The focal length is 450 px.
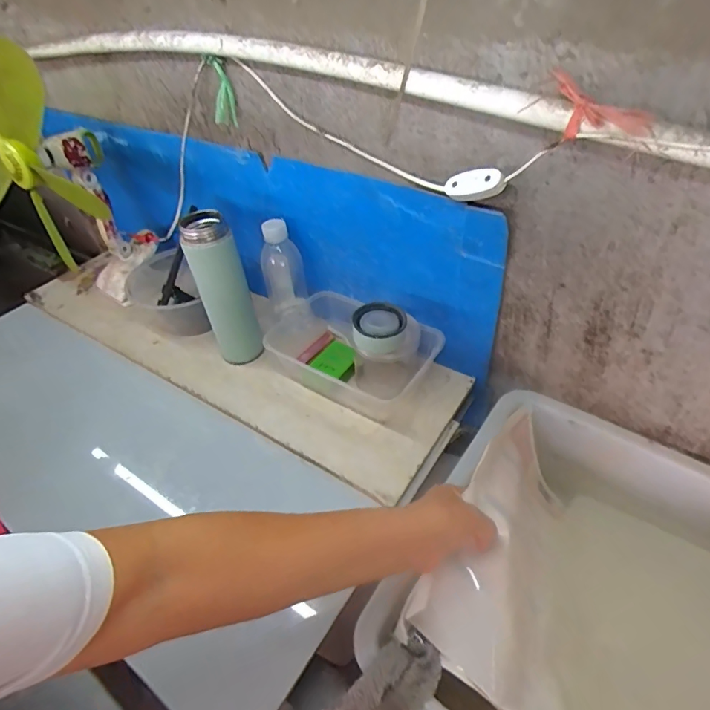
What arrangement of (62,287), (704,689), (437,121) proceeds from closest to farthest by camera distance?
(437,121) < (704,689) < (62,287)

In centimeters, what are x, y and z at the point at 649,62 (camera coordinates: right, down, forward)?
(19.8, -19.7, 30.3)

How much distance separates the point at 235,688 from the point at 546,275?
479 millimetres

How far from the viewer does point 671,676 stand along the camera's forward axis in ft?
1.495

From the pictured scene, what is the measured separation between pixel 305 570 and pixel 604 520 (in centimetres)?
40.4

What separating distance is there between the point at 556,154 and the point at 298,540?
36.8cm

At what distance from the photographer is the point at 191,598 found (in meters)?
0.295

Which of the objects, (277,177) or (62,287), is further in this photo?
(62,287)

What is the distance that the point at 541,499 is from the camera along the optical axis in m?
0.545

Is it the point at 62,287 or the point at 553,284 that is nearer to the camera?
the point at 553,284

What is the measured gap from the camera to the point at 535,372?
0.544 m

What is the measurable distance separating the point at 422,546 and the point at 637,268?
0.301 m

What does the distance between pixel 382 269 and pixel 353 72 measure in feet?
0.738

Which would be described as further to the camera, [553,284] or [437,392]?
[437,392]

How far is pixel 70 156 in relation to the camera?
28.20 inches

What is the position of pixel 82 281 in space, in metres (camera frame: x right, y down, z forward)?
(-0.540, -0.147, 0.894)

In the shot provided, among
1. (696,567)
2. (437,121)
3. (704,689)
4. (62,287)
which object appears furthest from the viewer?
(62,287)

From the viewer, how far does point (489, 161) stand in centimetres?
40.1

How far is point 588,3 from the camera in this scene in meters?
0.308

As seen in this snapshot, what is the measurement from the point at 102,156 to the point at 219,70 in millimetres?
408

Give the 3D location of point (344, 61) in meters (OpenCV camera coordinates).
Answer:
(-0.009, -0.261, 0.400)

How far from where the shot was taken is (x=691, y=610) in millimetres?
482

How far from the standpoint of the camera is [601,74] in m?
0.319
